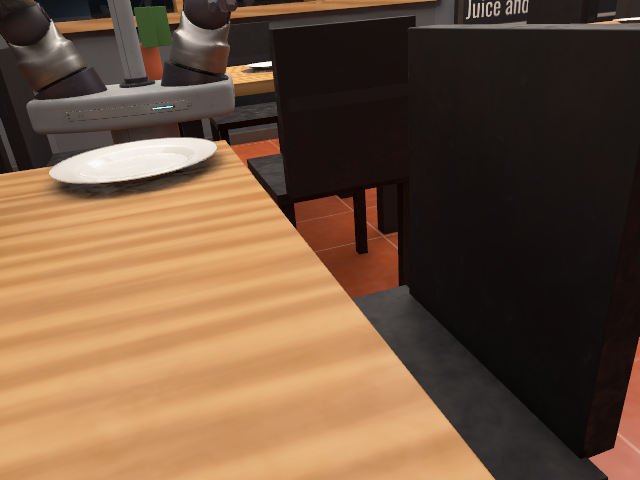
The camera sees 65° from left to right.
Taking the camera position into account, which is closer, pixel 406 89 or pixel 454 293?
pixel 454 293

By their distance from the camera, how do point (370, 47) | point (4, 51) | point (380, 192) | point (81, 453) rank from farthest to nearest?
point (380, 192) > point (4, 51) > point (370, 47) > point (81, 453)

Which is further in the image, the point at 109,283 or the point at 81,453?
the point at 109,283

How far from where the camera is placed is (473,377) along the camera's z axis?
690mm

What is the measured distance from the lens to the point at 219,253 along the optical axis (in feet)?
1.638

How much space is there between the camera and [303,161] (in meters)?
1.393

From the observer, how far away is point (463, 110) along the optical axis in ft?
2.067

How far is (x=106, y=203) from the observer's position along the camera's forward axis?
671mm

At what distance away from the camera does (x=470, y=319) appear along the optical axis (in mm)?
719

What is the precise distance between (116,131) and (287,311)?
3.385ft

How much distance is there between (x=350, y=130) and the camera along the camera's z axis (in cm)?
140.4

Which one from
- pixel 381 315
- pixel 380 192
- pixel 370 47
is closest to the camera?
pixel 381 315

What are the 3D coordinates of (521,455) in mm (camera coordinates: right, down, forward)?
(230, 246, 567)

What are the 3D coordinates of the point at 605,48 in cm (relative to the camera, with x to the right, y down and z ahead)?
(24.1, -16.2, 42.0)

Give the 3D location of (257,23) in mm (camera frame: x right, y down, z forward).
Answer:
(-352, -1220, 2805)

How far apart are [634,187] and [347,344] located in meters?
0.285

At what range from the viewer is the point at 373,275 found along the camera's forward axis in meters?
1.941

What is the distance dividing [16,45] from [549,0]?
262.9 centimetres

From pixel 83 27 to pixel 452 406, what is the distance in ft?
12.304

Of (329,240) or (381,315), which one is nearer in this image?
(381,315)

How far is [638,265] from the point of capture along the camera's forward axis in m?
0.463

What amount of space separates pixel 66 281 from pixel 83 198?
0.871ft

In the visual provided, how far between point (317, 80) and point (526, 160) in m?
0.881
